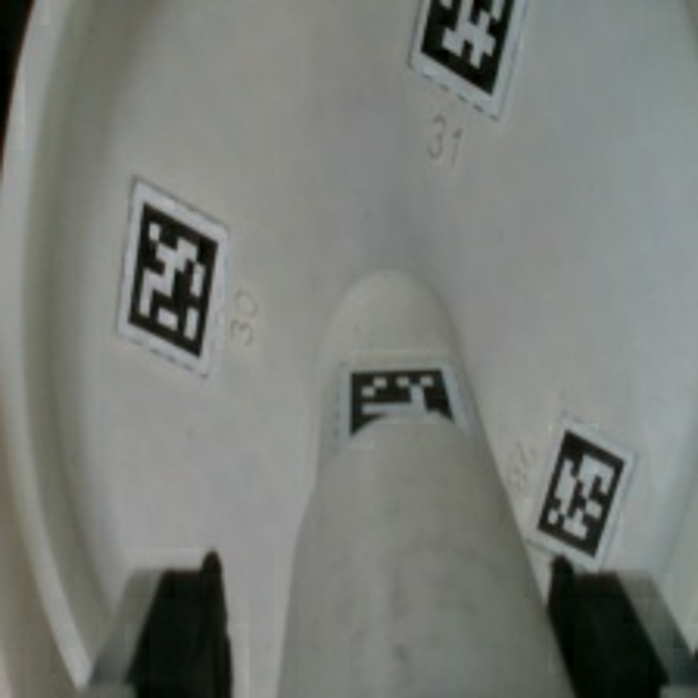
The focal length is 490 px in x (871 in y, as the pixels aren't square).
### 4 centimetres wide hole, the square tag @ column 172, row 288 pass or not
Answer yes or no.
yes

